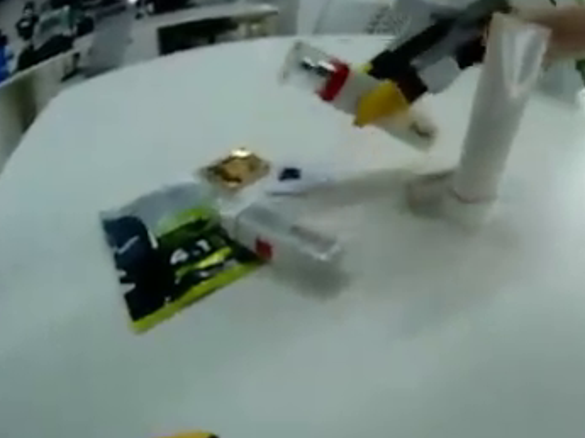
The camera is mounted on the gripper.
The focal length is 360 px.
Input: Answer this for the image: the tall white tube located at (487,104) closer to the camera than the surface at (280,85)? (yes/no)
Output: yes
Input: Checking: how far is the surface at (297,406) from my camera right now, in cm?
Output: 18.4 centimeters
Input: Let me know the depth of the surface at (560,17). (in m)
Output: 0.216 meters
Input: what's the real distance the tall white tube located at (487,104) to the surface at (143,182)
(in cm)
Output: 34.6 centimeters
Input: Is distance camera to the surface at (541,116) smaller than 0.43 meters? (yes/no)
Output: no
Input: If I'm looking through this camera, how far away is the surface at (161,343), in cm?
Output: 22.3 centimeters
